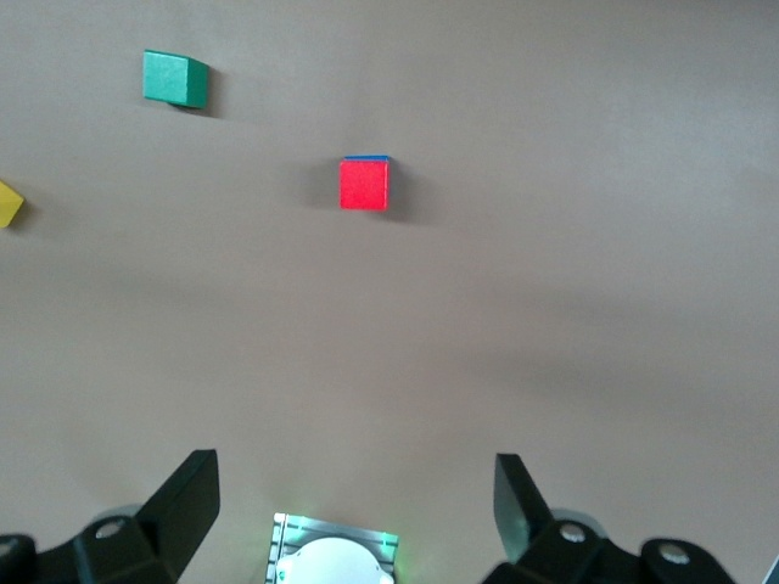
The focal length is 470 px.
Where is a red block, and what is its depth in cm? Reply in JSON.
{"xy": [363, 173], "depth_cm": 49.0}
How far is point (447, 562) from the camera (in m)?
0.733
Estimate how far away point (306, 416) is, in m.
0.668
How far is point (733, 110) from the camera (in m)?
0.541
